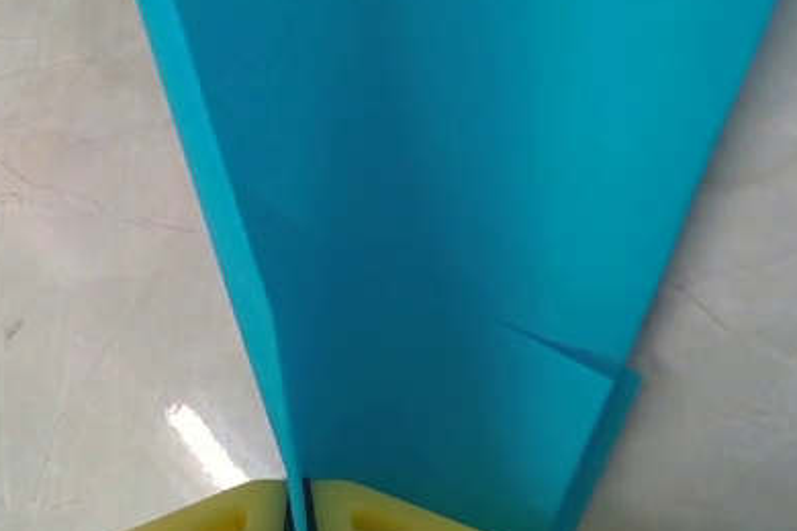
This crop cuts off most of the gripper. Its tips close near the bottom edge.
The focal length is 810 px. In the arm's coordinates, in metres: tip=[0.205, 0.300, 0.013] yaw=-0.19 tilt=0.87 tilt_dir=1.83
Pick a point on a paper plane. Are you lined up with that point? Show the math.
Paper plane: at (462, 94)
Where the gripper would land, going straight down: (322, 519)
Offset right in the picture: about 0.023 m
Offset up in the picture: about 0.049 m
Picture right, in the arm's axes = (cos(yaw), sin(yaw)) = (cos(-0.19), sin(-0.19)) = (0.982, -0.189)
Picture up, in the arm's axes = (-sin(yaw), cos(yaw)) = (0.189, 0.982)
Move = offset right * picture right + offset up * picture up = 0.023 * (0.982, -0.189) + 0.049 * (0.189, 0.982) = (0.032, 0.044) m
Goal = tip + move = (0.205, 0.300) + (0.032, 0.044) = (0.237, 0.344) m
Length of the move = sqrt(0.032^2 + 0.044^2) = 0.054 m
Lined up (within 0.02 m)? 0.054 >= 0.02, so no
